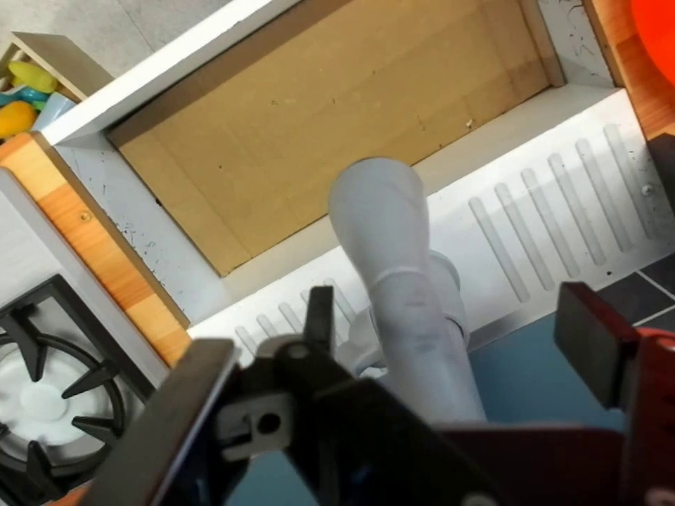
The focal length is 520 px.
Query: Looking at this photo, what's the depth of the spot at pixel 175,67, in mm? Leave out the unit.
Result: 339
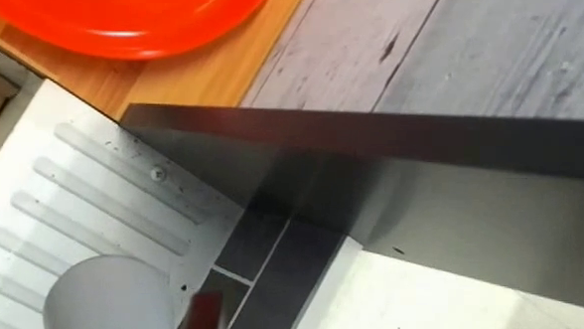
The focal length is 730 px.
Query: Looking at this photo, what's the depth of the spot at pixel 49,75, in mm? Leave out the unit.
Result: 332
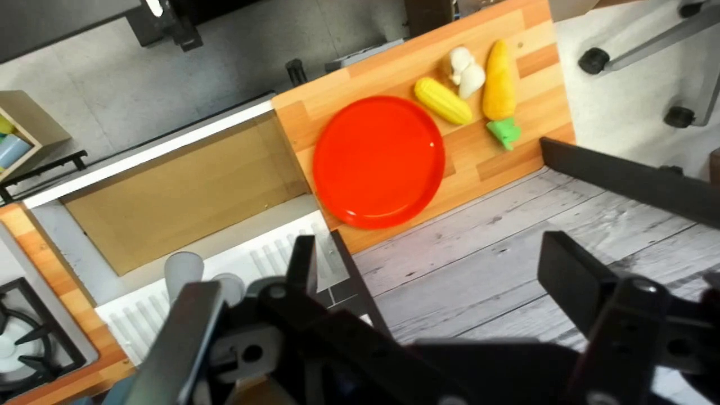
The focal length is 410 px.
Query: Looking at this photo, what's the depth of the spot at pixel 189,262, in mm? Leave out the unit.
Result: 400
